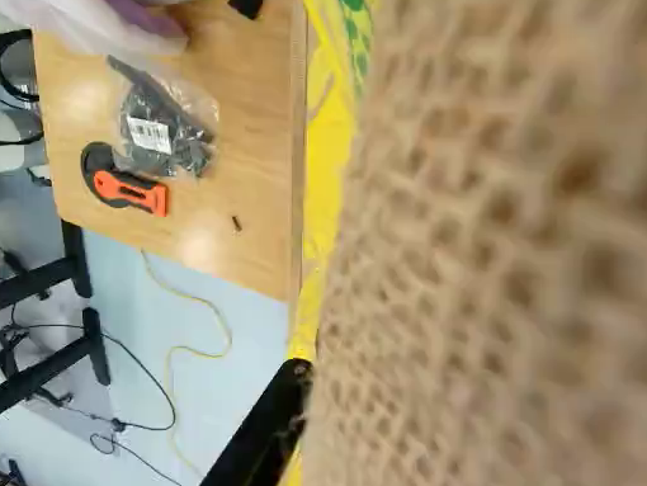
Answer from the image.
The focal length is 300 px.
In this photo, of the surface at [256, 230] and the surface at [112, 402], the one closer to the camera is the surface at [256, 230].
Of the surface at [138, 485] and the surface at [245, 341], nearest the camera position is the surface at [245, 341].
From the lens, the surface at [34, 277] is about 5 feet away.
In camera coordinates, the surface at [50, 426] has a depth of 8 feet.
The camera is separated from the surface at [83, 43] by 1 foot.
